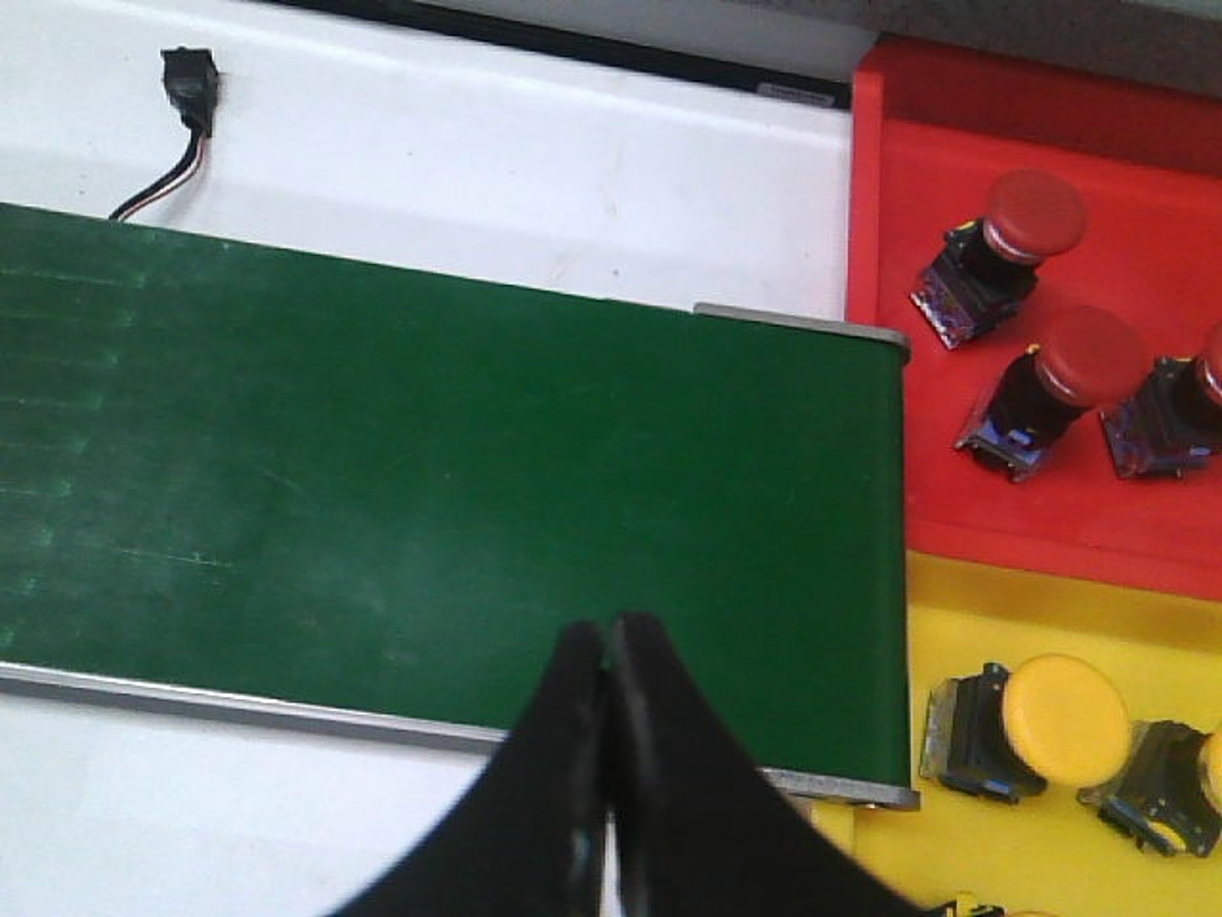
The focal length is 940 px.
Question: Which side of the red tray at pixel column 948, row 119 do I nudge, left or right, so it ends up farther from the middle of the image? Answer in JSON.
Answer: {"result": "left"}

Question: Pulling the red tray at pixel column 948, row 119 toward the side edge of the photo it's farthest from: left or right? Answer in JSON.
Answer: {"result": "left"}

